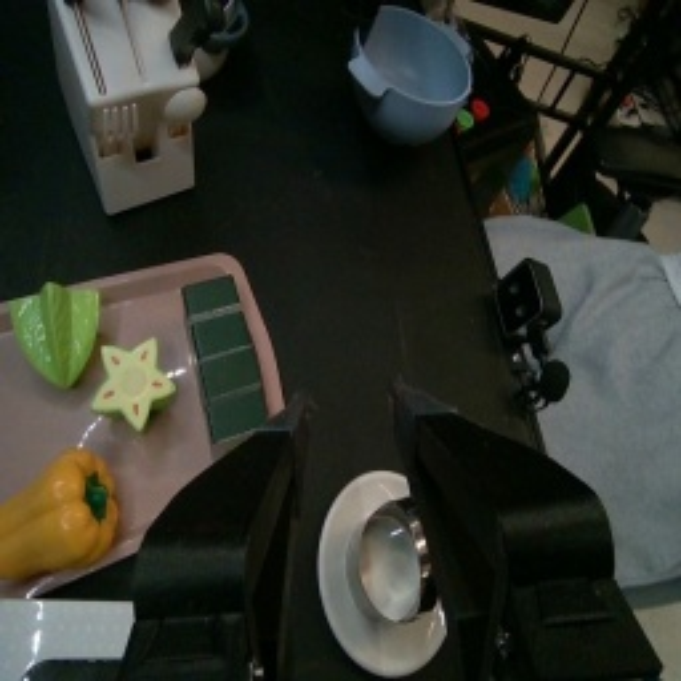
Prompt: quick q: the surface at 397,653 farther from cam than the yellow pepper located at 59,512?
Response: Yes

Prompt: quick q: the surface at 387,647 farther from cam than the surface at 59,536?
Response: Yes

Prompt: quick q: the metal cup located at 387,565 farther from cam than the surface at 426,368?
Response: No

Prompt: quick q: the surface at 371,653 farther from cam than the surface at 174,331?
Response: No

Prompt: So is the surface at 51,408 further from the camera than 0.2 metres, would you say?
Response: Yes

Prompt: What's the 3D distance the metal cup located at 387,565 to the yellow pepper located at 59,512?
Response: 0.21 metres

